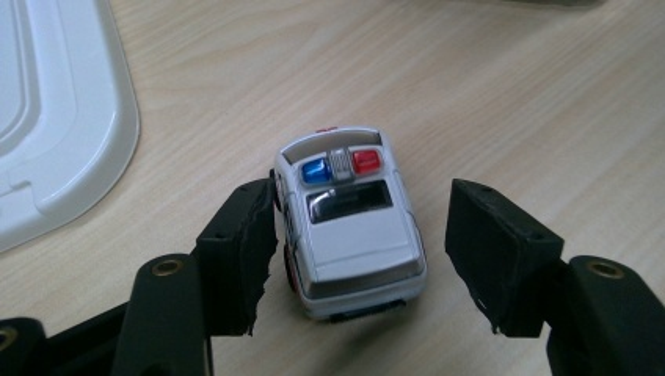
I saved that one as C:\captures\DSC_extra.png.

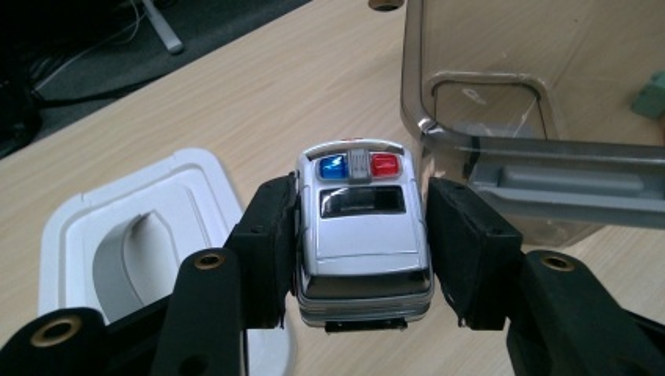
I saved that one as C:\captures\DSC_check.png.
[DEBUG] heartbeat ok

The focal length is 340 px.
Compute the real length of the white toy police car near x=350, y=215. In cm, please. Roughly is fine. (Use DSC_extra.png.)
6 cm.
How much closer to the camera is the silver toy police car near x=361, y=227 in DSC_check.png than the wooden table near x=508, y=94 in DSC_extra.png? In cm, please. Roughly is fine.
6 cm.
